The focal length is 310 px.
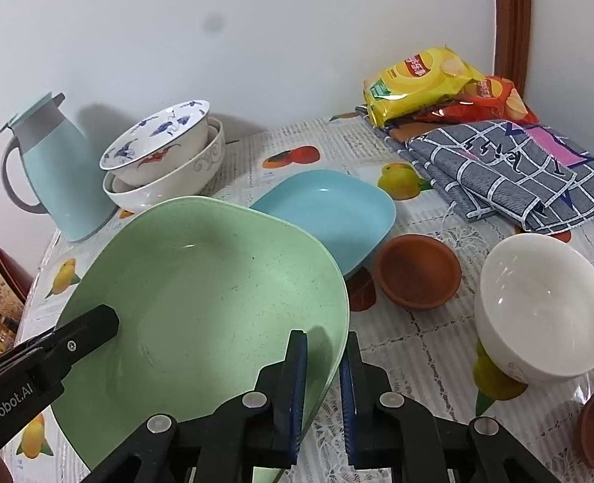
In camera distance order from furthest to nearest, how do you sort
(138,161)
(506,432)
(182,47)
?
1. (182,47)
2. (138,161)
3. (506,432)

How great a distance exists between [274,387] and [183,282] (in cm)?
9.9

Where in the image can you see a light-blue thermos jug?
(51, 170)

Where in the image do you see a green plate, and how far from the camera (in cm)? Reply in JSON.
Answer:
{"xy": [197, 301], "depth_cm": 15.4}

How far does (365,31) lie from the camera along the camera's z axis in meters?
0.439

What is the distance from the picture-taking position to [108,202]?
44.6cm

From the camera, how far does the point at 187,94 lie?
462 millimetres

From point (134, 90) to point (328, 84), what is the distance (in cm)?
34.1

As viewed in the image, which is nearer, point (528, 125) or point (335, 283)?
point (335, 283)

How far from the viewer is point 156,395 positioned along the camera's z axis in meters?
0.129

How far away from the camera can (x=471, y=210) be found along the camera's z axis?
0.277 meters

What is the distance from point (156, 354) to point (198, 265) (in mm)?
54

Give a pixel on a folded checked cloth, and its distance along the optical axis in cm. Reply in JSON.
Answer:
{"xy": [511, 166], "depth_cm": 30.0}

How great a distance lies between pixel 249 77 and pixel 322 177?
0.262 m

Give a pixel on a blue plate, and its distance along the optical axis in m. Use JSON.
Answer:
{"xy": [331, 216], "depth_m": 0.326}

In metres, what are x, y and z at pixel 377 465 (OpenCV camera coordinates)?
(0.019, 0.055, 0.059)

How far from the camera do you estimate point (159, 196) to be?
35.9 centimetres

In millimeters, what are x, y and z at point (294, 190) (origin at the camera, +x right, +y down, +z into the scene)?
(-3, -59, 352)

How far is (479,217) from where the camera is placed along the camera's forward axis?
283 mm

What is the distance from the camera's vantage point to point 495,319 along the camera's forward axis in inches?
6.28

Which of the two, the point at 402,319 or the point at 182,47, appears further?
the point at 182,47

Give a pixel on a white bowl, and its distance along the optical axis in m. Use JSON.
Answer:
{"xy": [543, 306], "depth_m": 0.202}
